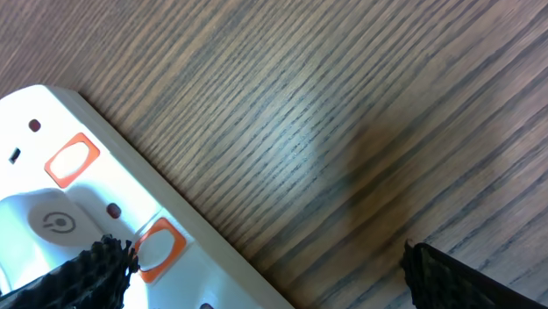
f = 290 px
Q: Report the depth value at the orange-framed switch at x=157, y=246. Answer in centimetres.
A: about 11.4 cm
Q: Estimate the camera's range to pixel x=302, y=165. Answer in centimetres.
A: about 12.1 cm
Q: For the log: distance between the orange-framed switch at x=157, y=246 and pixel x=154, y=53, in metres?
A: about 0.091 m
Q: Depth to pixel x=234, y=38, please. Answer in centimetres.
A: about 12.8 cm
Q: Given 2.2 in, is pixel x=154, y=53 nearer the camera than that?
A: no
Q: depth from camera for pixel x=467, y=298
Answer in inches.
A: about 2.8 in
